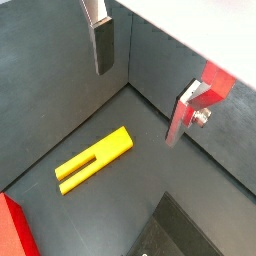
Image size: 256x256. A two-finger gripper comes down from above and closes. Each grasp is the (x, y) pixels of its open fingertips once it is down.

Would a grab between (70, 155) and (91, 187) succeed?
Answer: Yes

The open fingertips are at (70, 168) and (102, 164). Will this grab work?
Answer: No

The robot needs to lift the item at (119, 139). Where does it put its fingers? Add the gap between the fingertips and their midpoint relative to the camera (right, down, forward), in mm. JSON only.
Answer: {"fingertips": [[90, 145], [103, 176]], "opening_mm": 61, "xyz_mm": [-57, 46, 312]}

